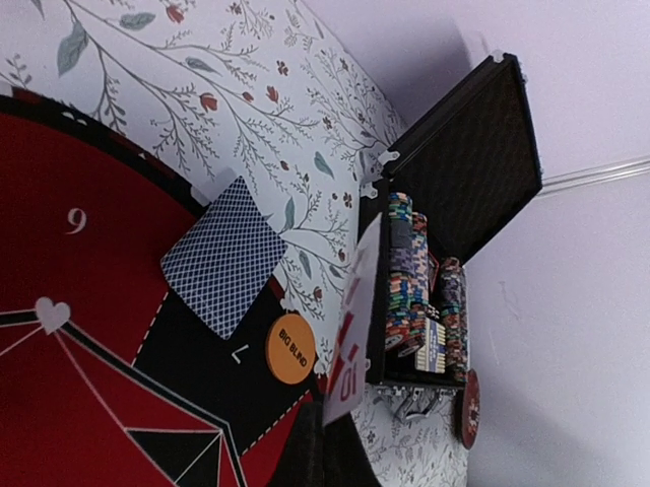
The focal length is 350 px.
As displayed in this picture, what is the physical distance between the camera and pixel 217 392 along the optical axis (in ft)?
0.573

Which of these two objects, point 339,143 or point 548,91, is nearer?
point 339,143

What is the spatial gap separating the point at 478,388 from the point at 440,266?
1.090 ft

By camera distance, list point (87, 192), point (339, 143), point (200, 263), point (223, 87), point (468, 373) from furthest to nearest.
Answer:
point (468, 373) > point (339, 143) > point (223, 87) > point (200, 263) > point (87, 192)

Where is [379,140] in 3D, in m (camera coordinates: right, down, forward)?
(0.076, -0.131, 0.442)

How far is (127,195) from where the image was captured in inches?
6.04

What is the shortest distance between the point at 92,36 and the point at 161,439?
22.0 centimetres

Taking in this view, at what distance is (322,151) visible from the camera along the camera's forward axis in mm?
318

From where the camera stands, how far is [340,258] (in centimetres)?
30.9

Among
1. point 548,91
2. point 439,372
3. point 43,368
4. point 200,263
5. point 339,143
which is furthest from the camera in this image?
point 548,91

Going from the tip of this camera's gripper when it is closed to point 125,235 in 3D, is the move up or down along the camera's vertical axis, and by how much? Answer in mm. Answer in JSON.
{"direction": "up", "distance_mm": 53}

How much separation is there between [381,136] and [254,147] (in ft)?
0.836

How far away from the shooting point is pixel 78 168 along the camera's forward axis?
13.2cm

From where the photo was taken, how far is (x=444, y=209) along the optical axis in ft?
1.450

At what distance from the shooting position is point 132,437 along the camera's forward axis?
5.02 inches

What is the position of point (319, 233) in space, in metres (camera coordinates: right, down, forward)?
(-0.002, -0.005, 0.289)

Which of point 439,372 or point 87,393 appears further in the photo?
point 439,372

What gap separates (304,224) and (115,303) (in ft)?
0.533

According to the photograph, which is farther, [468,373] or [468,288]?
[468,288]

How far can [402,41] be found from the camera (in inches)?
15.85

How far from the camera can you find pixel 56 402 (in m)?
0.104

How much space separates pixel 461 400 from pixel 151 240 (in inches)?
22.30

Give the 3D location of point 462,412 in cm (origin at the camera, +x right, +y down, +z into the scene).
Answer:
(25.6, 31.6, 54.2)

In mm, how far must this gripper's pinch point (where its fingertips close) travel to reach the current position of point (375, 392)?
250

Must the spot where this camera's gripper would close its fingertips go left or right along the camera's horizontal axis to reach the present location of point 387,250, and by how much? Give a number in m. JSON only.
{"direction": "right", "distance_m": 0.061}

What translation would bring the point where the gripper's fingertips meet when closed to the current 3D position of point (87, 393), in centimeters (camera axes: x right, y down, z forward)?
(-10.3, 1.6, 2.4)

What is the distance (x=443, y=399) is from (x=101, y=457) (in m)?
0.495
